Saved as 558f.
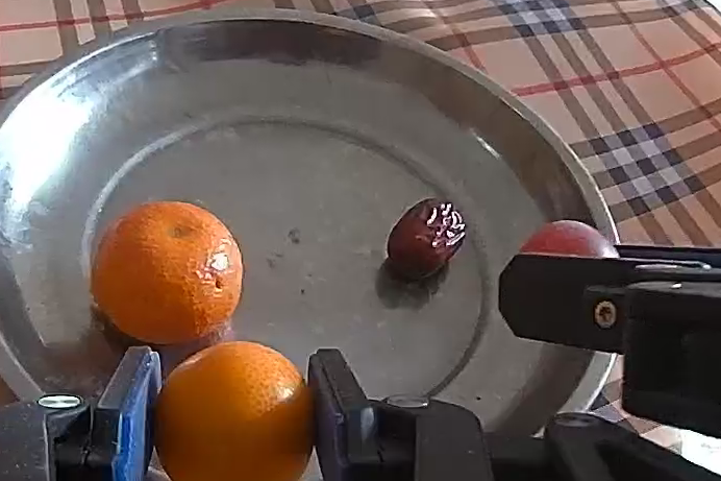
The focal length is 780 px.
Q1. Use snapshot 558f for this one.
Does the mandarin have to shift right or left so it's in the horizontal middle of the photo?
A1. right

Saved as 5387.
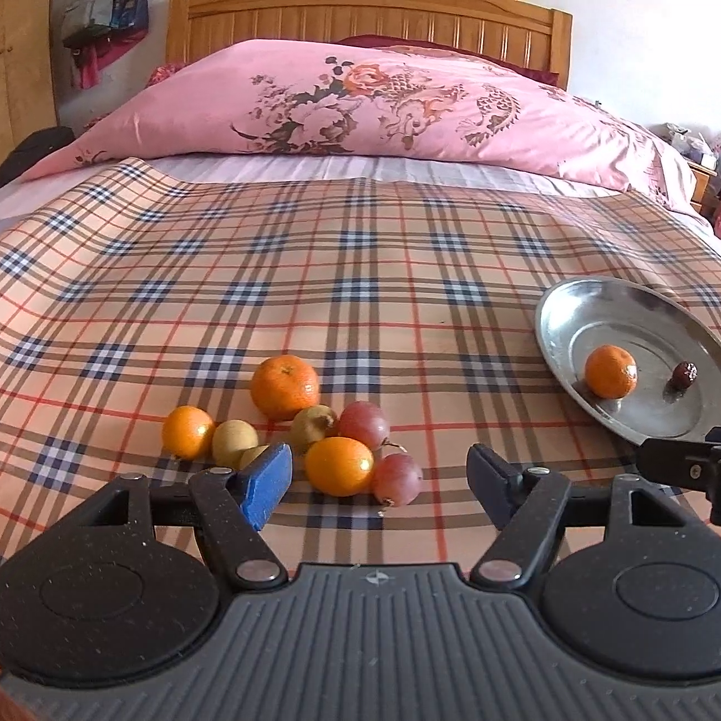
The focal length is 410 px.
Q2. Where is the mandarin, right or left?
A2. right

